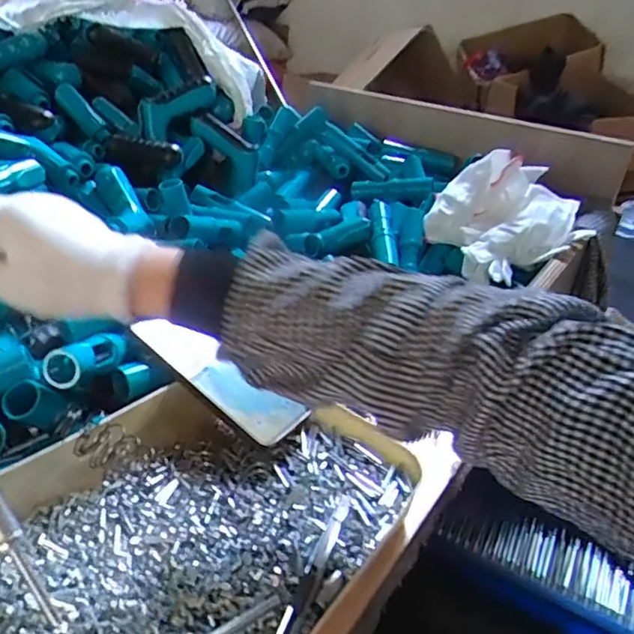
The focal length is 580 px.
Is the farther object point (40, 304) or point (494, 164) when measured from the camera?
point (494, 164)

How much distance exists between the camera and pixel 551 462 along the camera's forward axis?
11.69 inches

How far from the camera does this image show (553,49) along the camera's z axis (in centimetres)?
222.8

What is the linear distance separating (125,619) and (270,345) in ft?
0.597

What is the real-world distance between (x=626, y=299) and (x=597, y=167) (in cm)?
106.8

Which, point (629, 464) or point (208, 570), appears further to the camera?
point (208, 570)

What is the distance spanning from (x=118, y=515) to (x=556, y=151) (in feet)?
2.596

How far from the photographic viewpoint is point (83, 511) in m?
0.418

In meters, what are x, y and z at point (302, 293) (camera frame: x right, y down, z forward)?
(-0.009, -0.014, 0.353)

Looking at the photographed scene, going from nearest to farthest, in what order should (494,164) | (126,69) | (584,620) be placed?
(584,620), (494,164), (126,69)

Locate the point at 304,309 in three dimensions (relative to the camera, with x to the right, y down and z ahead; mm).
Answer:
(-7, -4, 351)

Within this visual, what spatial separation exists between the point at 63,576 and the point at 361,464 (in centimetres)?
23.1

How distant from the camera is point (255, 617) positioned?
1.126 feet

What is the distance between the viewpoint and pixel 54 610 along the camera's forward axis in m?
0.348

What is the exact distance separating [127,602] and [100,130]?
2.070 ft

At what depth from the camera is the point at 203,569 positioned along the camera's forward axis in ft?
1.230

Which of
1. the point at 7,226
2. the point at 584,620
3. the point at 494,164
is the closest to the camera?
the point at 7,226

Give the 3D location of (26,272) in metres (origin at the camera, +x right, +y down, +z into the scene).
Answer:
(-0.172, -0.026, 0.343)

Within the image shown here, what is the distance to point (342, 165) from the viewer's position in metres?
0.905

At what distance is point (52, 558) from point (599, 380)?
35.1cm

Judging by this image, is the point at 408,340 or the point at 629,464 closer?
the point at 629,464

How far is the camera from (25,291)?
0.348 m

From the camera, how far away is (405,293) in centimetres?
35.0
